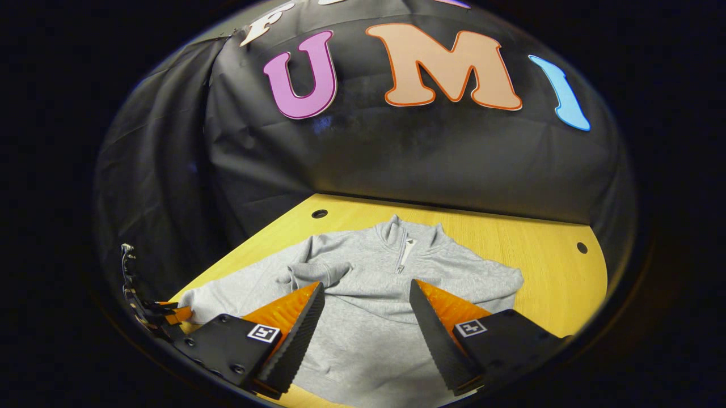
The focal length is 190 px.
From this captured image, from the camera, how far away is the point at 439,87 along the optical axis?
1.055 feet

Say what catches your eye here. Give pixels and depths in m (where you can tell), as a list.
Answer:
- yellow wooden tabletop (544,266)
- black cloth booth wall (454,153): 0.412 m
- light grey zip-neck sweatshirt (374,294): 0.275 m

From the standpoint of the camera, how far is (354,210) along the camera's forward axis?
59.3 centimetres

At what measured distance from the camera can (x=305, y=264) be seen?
0.302m

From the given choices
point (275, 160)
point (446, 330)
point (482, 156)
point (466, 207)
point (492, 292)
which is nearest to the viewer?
point (446, 330)

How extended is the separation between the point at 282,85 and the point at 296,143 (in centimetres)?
23.0

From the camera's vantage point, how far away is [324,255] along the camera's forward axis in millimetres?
407

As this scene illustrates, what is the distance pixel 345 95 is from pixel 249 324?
0.532 m

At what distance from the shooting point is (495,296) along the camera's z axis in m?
0.208

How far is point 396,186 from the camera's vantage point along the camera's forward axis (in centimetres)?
53.7

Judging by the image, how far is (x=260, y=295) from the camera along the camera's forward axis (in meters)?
0.285

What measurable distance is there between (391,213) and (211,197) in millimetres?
800

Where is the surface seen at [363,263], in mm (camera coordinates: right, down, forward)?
(0, 134, 374)

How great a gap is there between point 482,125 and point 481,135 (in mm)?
30

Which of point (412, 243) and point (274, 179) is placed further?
point (274, 179)

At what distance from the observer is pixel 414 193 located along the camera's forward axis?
1.735ft

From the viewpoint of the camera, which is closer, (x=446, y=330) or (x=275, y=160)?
(x=446, y=330)

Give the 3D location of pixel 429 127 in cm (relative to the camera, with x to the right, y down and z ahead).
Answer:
(16.4, -23.1, 39.9)
